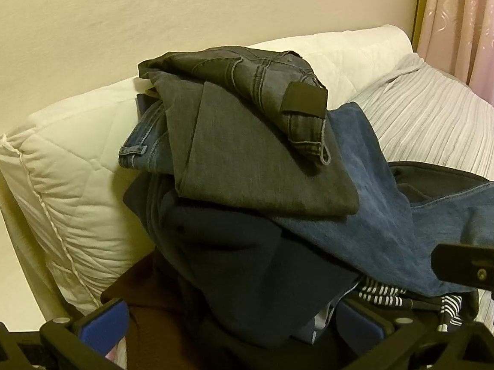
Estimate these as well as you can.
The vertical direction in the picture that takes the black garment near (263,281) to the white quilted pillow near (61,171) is up.
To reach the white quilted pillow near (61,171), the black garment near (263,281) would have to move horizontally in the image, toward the left.
